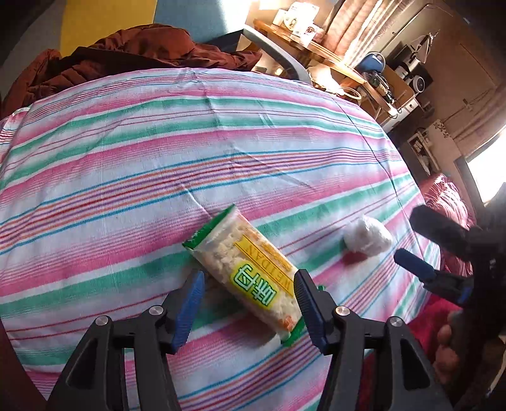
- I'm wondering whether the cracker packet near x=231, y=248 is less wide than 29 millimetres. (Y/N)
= N.
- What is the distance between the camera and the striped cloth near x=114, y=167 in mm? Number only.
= 140
